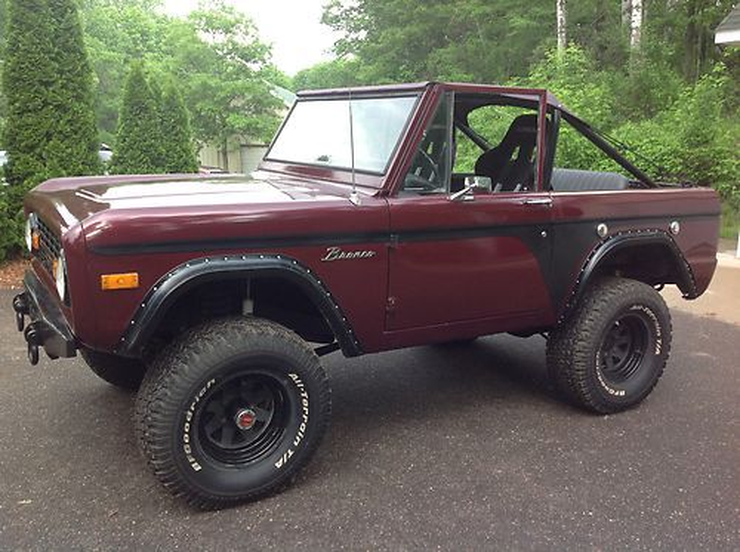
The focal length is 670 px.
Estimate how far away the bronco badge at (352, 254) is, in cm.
296.7
